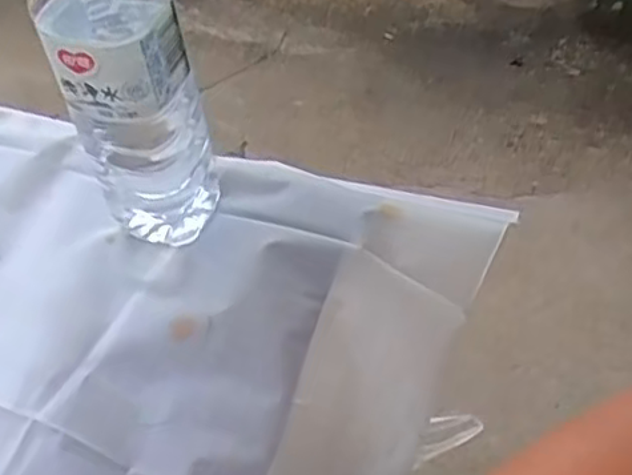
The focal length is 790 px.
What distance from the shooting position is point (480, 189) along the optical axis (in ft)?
4.155

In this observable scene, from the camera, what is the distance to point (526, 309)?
3.475 feet

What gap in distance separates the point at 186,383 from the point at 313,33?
50.90 inches

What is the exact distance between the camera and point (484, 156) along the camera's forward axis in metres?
1.297

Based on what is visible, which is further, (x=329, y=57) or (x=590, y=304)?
(x=329, y=57)

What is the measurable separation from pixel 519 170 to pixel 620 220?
0.180 meters

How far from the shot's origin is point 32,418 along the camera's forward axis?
1.270 ft

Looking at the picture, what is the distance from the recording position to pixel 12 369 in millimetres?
416

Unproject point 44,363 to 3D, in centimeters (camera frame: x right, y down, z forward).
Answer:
(-14.3, 6.6, 41.9)

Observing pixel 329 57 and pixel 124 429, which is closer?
pixel 124 429

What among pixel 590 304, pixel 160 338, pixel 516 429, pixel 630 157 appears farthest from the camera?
pixel 630 157

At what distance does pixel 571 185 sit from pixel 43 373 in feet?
3.272

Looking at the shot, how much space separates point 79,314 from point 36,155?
0.134 m

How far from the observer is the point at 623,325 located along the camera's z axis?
3.424ft

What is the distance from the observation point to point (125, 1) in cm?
40.6

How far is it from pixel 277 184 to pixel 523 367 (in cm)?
61.9

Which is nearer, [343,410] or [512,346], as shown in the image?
[343,410]

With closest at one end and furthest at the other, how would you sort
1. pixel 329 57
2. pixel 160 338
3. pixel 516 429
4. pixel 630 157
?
pixel 160 338, pixel 516 429, pixel 630 157, pixel 329 57

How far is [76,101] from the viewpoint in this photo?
1.290ft

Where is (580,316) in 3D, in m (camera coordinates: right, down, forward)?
(0.348, 0.102, 1.055)

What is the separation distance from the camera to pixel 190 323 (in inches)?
16.82

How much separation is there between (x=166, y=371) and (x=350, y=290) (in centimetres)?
10.8

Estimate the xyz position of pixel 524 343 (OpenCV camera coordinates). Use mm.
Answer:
(266, 135, 1023)
